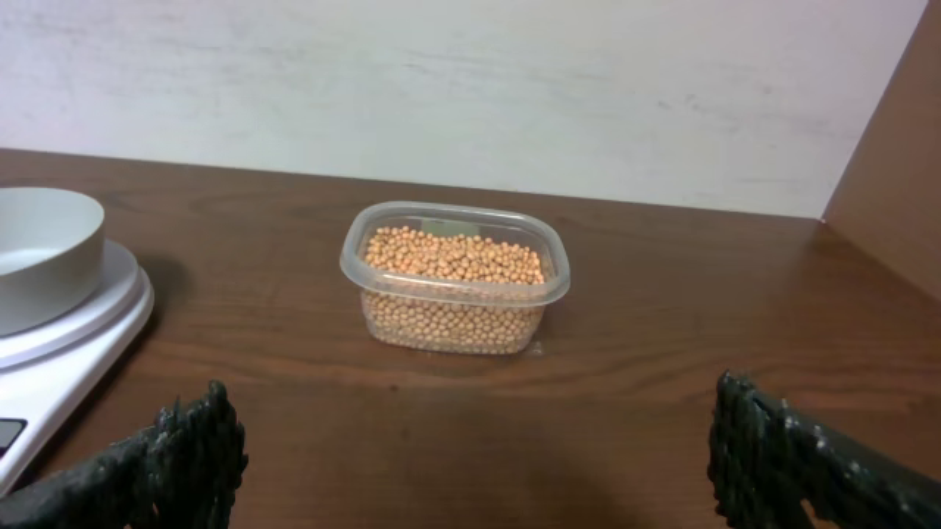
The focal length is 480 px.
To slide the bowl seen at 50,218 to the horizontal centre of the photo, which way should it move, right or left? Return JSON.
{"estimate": "right"}
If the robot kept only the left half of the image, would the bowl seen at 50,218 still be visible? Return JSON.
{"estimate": "yes"}
